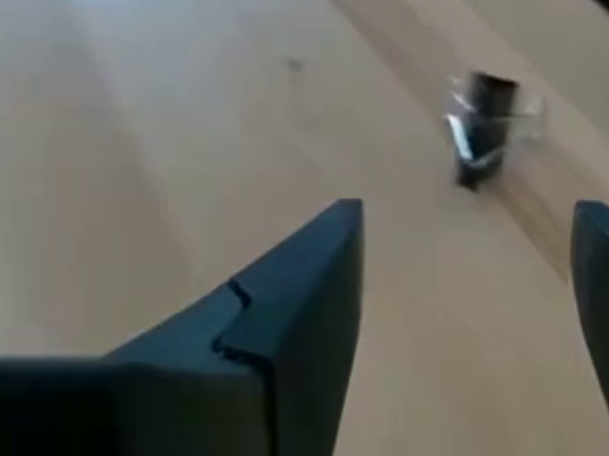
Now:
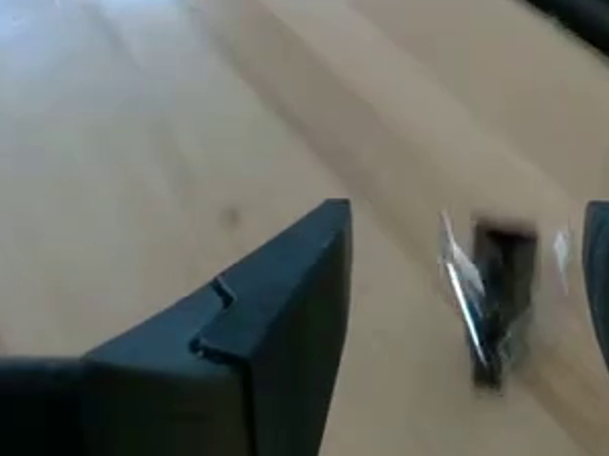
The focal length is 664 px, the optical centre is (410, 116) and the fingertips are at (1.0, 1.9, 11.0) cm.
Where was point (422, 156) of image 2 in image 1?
[440, 41]
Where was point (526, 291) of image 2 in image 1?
[503, 130]
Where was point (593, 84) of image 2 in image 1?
[584, 17]
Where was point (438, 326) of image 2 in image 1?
[434, 147]
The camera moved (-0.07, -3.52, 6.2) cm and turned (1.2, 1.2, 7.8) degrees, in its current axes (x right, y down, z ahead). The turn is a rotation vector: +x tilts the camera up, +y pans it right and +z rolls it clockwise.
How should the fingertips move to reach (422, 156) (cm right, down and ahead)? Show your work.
In image 1: (440, 41)
Lens distortion: small
Without the rotation = (440, 41) rotated by (-1.2, -1.2, -7.8) degrees = (417, 53)
Disparity in y = 53 - 156 = -103 px
Pixels from centre = 53 - 116 = -63 px
Depth = (focal length · move down - pixels from centre · move ahead) / disparity = (664 · (-3.52) - (-63) · 6.2) / (-103) = (-2337.28 - (-390.6)) / (-103) = -1946.68 / (-103) = 18.9 cm
Right of the camera = (x - centre x) · depth / focal length = (422 - 410) · 18.9 / 664 = 0.3 cm
Down from the camera = (y - centre y) · depth / focal length = (156 - 116) · 18.9 / 664 = 1.1 cm
From the fingertips = (right, down, depth) - fingertips = (0.3, 1.1, 18.9) - (1.0, 1.9, 11.0) = (-0.7, -0.8, 7.9) cm
Is that point where the fingertips would close? no
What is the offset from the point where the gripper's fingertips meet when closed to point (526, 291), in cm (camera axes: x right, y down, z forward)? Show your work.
In image 1: (503, 130)
Lens distortion: small
Without the rotation = (503, 130) rotated by (-1.2, -1.2, -7.8) degrees = (491, 132)
Disparity in y = 132 - 291 = -159 px
Pixels from centre = 132 - 116 = 16 px
Depth = (focal length · move down - pixels from centre · move ahead) / disparity = (664 · (-3.52) - 16 · 6.2) / (-159) = (-2337.28 - 99.2) / (-159) = -2436.48 / (-159) = 15.3 cm
Right of the camera = (x - centre x) · depth / focal length = (526 - 410) · 15.3 / 664 = 2.7 cm
Down from the camera = (y - centre y) · depth / focal length = (291 - 116) · 15.3 / 664 = 4.0 cm
From the fingertips = (right, down, depth) - fingertips = (2.7, 4.0, 15.3) - (1.0, 1.9, 11.0) = (1.7, 2.1, 4.3) cm
Is that point where the fingertips would close? no
